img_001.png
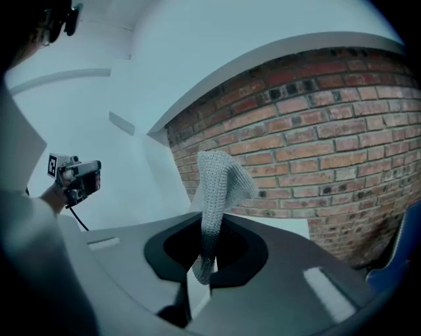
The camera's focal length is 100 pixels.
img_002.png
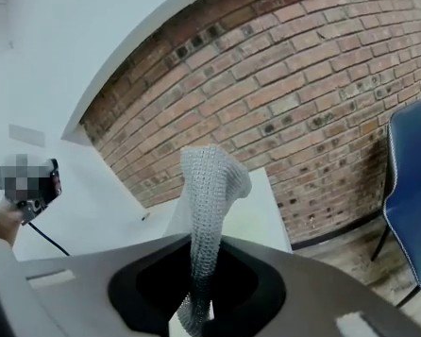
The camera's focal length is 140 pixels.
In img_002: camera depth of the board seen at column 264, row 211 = 42.0 centimeters.
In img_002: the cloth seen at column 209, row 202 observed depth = 8.6 centimeters.
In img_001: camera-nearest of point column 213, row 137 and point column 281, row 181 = Point column 281, row 181.
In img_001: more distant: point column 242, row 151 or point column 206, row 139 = Point column 206, row 139.
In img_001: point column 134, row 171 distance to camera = 57.2 centimeters.
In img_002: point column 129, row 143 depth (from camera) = 66.9 centimeters.
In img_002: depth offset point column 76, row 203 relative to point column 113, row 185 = -21.5 centimeters.
